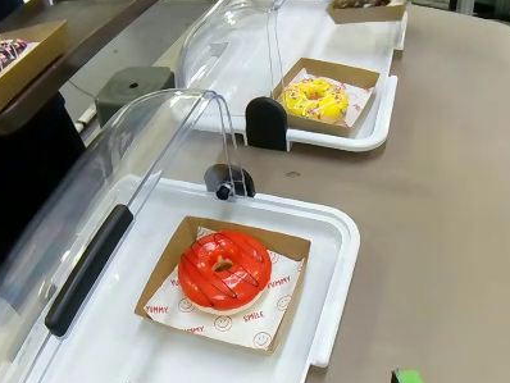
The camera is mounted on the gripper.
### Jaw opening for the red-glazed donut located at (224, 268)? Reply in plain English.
Maybe 3.5 inches.

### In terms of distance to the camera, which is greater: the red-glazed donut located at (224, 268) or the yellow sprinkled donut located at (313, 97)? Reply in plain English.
The yellow sprinkled donut is the more distant one.

